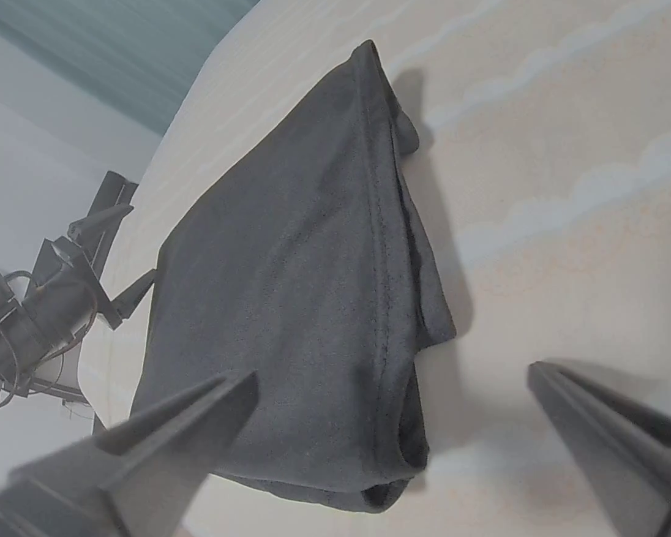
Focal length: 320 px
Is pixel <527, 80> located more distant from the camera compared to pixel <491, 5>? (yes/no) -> No.
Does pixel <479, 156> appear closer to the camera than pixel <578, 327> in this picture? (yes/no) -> No.
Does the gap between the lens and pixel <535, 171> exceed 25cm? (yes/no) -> No.
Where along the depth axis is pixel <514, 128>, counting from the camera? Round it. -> Around 12cm.
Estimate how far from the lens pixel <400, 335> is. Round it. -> Pixel <400, 335> sits about 11cm away.
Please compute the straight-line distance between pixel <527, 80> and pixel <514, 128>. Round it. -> 3cm or so.
